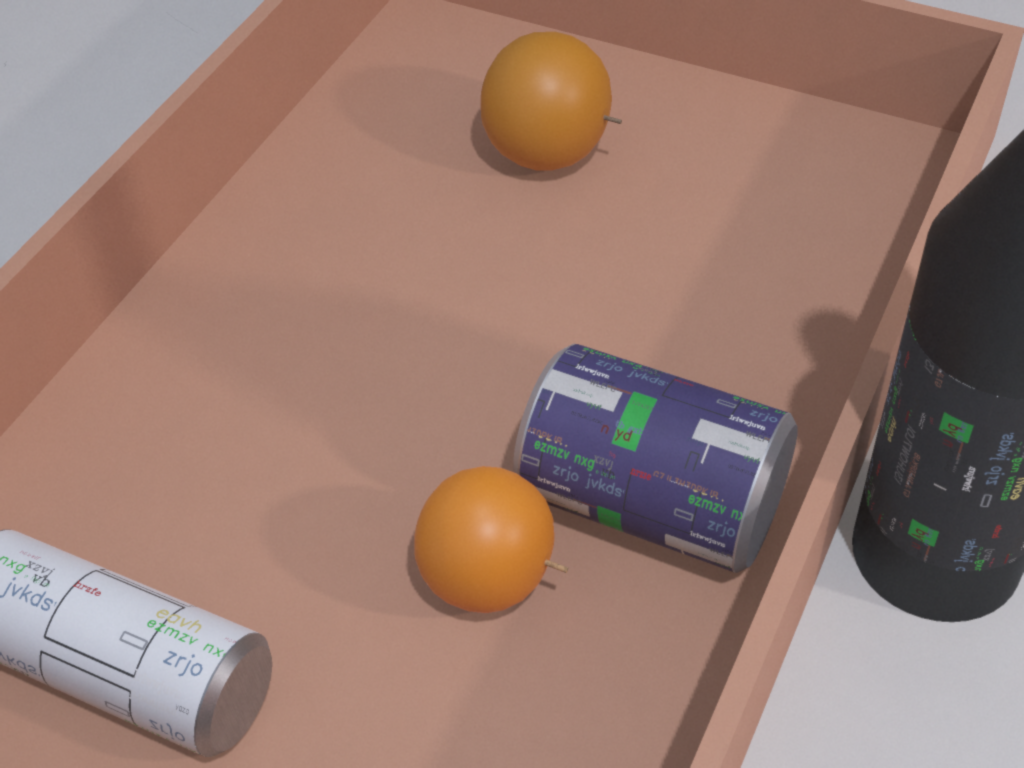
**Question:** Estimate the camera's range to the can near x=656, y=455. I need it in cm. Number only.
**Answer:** 62.6

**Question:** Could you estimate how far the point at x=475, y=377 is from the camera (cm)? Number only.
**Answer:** 74.7

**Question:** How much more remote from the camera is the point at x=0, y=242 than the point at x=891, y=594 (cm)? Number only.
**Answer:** 17.6

